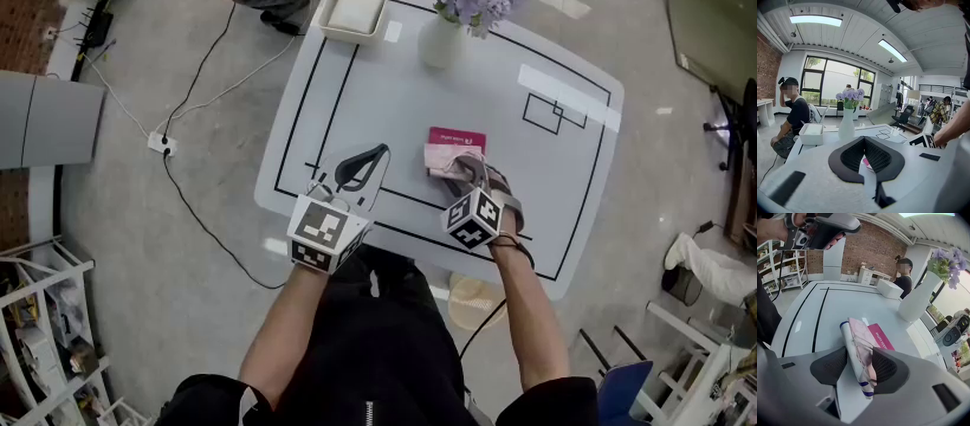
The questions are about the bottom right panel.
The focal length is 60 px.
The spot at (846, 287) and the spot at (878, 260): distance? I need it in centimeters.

about 280.9 centimeters

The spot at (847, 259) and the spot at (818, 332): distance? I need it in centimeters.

about 266.3 centimeters

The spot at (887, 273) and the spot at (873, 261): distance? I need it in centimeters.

about 89.0 centimeters

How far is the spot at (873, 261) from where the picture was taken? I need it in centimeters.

about 190.1 centimeters

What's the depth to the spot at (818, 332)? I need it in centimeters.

about 12.5 centimeters

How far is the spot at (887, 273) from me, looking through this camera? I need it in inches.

about 96.0 inches

